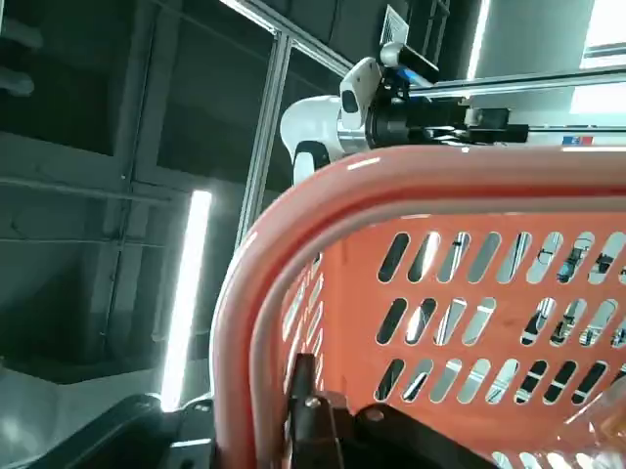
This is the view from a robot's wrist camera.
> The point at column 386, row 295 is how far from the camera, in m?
0.238m.
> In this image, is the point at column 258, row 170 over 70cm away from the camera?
Yes.
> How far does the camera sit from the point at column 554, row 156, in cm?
7.6cm.
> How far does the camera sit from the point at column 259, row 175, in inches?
42.1in.
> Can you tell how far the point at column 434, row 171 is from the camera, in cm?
7.7cm.
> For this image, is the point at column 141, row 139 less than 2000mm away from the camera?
No.
